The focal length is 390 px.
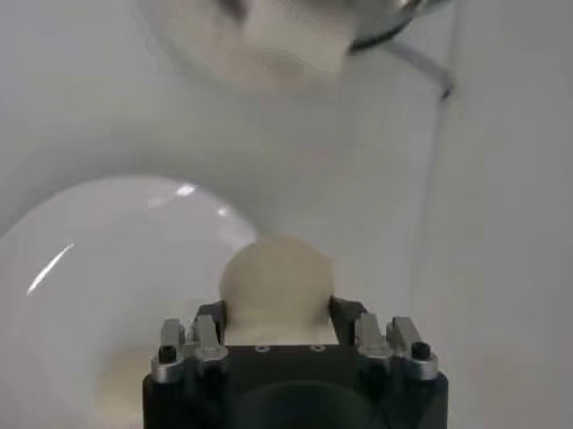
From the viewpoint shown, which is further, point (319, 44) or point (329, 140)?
point (329, 140)

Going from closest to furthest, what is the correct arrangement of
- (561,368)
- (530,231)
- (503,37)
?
(561,368)
(530,231)
(503,37)

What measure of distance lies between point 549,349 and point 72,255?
48.7 cm

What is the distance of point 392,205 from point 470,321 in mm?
178

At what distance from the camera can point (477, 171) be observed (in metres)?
0.623

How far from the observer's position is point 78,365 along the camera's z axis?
37.4 cm

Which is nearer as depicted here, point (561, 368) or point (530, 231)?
point (561, 368)

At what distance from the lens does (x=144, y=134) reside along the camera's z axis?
1.346 ft

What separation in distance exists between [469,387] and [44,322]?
1.560 feet

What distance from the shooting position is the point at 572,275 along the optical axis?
0.394 m

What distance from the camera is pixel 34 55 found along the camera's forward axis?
1.200ft

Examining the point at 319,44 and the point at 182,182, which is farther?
the point at 182,182

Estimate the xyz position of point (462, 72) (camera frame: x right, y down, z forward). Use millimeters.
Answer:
(271, -219, 612)

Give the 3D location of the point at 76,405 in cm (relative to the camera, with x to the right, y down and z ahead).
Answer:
(-21.3, 19.4, 37.1)

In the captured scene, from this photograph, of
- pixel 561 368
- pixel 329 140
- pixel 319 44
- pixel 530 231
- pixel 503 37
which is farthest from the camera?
pixel 503 37

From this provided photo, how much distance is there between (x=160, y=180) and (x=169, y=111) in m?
0.086

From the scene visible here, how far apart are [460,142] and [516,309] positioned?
27.6 centimetres

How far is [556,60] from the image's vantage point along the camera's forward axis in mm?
494

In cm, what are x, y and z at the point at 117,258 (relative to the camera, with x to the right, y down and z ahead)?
(-17.7, 4.6, 39.1)

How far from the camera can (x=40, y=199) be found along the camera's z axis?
1.203 ft

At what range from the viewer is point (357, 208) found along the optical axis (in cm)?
52.8

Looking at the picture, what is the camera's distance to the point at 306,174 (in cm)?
49.5

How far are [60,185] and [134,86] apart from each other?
0.429ft
